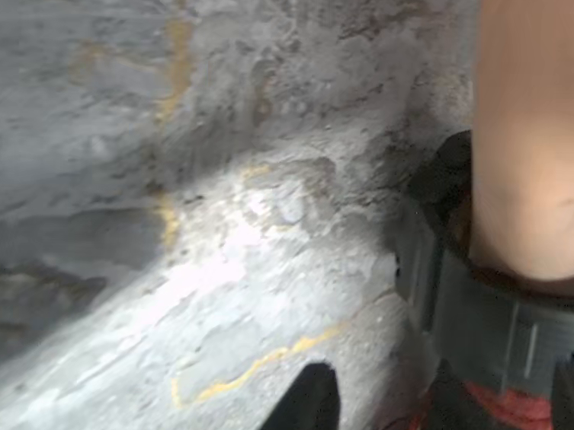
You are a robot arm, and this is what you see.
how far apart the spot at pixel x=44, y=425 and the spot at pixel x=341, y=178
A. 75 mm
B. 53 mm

A

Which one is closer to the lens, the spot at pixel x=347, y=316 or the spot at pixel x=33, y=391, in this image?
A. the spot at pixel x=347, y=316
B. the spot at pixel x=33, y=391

B

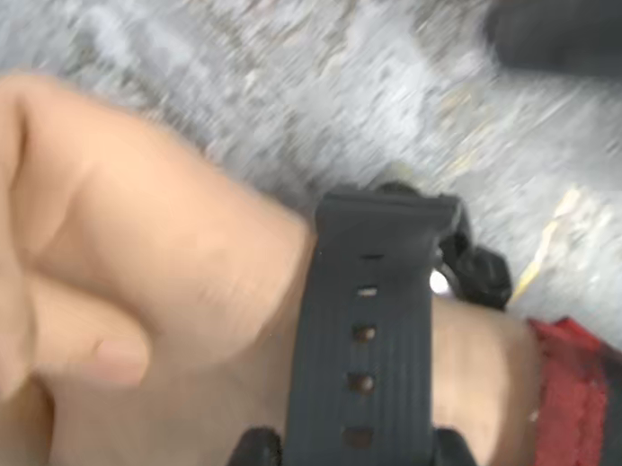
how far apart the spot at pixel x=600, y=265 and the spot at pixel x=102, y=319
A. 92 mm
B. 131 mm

B

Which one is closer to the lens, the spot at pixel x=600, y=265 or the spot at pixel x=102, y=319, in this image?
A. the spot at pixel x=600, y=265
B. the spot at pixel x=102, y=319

B

